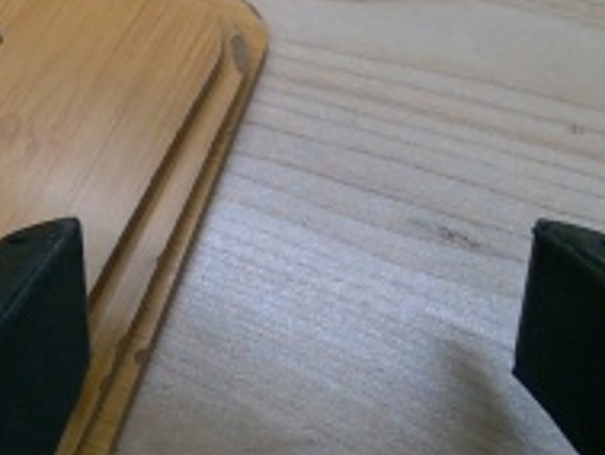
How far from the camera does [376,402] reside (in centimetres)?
11.2

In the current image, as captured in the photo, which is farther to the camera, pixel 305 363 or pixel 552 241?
pixel 305 363

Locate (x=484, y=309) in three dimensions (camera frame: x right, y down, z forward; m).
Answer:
(0.031, 0.014, 0.120)

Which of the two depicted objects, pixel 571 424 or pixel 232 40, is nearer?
pixel 571 424

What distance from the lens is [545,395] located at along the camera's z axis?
10.4 cm

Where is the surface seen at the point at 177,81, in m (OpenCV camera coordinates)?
(-0.024, -0.027, 0.130)

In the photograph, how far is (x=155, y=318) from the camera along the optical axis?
11.5 centimetres

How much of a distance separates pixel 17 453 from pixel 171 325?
0.156 ft

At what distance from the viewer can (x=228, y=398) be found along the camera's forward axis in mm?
111

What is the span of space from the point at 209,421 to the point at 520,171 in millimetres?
72

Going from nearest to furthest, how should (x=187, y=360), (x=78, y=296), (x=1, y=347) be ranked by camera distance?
(x=1, y=347), (x=78, y=296), (x=187, y=360)

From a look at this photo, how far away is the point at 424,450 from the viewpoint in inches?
4.31

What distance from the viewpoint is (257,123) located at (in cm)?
13.4

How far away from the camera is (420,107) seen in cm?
13.7

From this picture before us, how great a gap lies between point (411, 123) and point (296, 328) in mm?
47

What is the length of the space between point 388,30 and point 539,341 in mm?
75

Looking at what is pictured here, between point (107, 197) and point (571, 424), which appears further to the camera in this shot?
point (107, 197)

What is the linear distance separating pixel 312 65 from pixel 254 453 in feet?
0.25

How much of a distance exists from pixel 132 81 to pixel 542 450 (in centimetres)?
9.5

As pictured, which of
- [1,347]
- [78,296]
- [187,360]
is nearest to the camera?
[1,347]

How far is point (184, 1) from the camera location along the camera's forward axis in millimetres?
139

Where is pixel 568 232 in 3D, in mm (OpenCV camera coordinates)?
(33, 1, 91)

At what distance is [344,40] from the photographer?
0.14 meters
